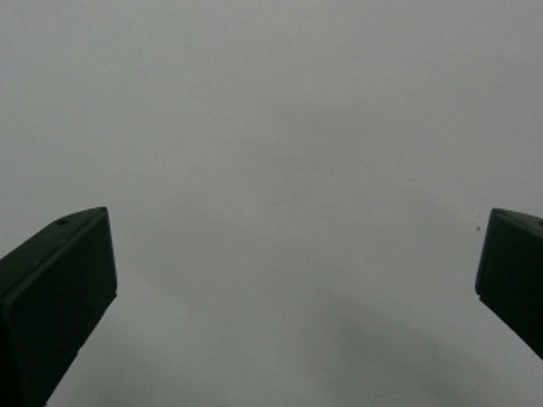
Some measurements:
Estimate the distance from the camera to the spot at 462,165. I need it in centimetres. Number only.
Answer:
17.4
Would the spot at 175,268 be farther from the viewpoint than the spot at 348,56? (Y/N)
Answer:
N
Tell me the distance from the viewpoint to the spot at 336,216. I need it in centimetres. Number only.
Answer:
16.8
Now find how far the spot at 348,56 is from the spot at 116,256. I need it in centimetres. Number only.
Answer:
16.2
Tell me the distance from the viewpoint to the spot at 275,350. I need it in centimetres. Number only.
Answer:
14.8
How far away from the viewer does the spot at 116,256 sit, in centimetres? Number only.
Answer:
16.8
